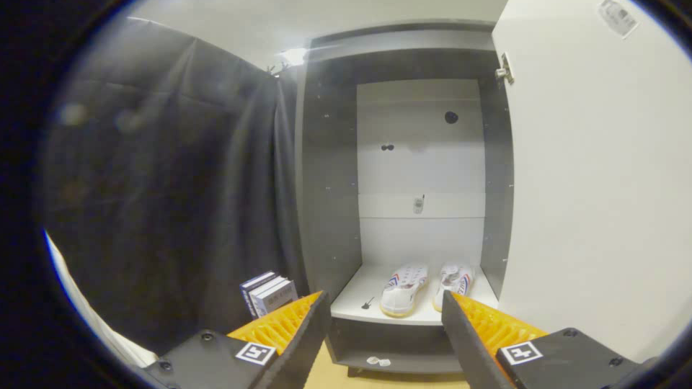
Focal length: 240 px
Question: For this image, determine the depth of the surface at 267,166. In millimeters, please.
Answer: 1063

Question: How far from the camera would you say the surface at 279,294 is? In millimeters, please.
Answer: 637

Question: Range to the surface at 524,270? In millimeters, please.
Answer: 251

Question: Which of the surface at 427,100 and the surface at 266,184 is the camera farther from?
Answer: surface at 266,184

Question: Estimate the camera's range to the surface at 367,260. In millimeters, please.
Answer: 671

